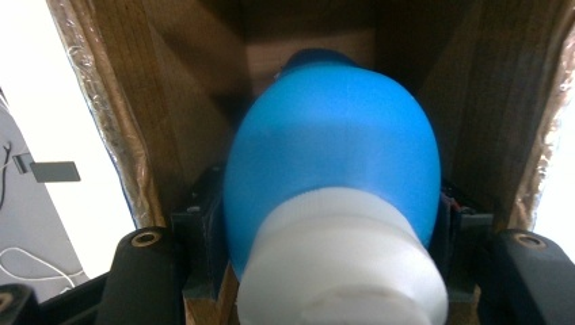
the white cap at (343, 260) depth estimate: 5.0 cm.
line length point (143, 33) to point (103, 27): 2.0 cm.
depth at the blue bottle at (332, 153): 6.9 cm.
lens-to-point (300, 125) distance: 7.0 cm.
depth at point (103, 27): 7.5 cm.
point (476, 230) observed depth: 7.4 cm.
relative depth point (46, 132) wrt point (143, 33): 19.7 cm.
